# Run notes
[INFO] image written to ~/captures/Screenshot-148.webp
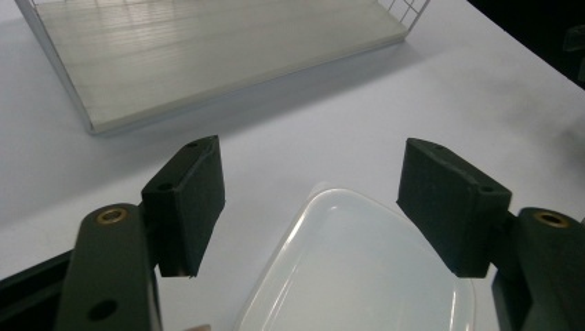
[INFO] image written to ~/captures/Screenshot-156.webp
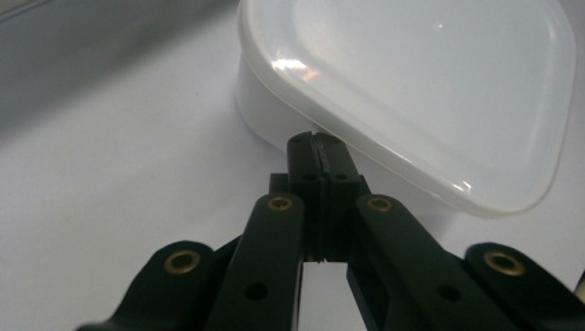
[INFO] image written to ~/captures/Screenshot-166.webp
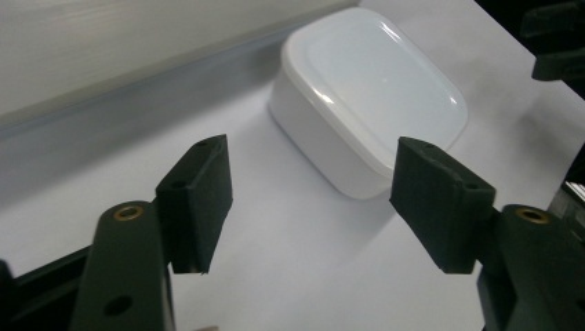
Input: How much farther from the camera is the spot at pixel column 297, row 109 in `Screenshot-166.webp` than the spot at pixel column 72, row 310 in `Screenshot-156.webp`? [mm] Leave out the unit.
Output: 92
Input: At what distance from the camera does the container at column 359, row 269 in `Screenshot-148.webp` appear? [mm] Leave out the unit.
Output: 225
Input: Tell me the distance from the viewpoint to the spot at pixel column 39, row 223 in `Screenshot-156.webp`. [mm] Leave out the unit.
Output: 111
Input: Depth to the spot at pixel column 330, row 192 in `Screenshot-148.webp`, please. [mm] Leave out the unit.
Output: 254
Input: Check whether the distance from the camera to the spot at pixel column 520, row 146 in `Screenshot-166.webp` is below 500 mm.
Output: Yes
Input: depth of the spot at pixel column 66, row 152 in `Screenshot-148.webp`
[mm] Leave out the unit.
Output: 217
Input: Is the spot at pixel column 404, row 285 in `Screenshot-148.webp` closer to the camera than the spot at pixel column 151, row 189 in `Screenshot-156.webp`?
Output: No
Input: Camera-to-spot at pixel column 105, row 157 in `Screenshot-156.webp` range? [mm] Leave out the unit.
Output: 123
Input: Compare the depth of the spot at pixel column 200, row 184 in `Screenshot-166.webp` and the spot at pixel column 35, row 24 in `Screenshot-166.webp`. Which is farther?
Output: spot at pixel column 35, row 24 in `Screenshot-166.webp`
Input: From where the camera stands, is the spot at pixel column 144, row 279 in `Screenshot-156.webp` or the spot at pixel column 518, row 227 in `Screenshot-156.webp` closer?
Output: spot at pixel column 144, row 279 in `Screenshot-156.webp`
